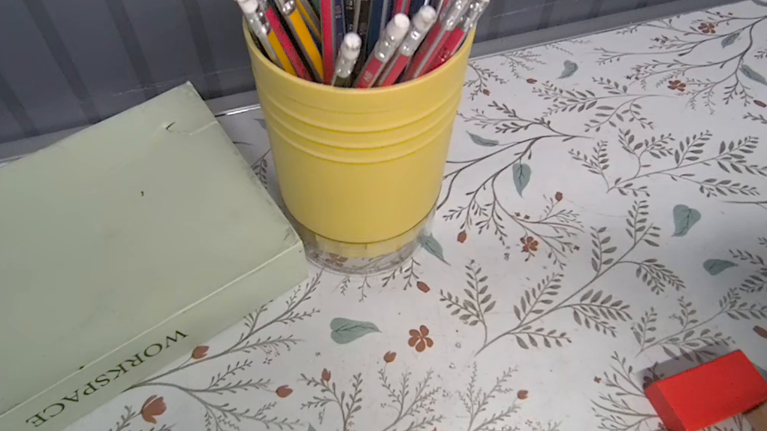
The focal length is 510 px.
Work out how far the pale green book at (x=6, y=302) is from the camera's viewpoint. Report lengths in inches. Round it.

about 12 in

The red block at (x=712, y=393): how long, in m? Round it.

about 0.07 m

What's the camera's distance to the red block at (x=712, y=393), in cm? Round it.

about 29 cm

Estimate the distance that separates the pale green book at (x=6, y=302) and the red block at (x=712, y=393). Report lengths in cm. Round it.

about 42 cm

